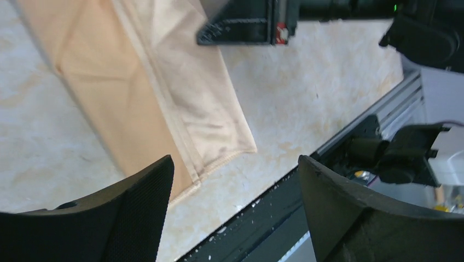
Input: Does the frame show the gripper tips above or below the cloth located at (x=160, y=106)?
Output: below
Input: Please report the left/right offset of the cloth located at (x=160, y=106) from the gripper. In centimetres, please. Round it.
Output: left: 9
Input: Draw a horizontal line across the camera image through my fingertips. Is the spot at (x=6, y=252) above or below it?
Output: below
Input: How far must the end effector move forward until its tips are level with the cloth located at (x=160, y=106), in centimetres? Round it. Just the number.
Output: 12
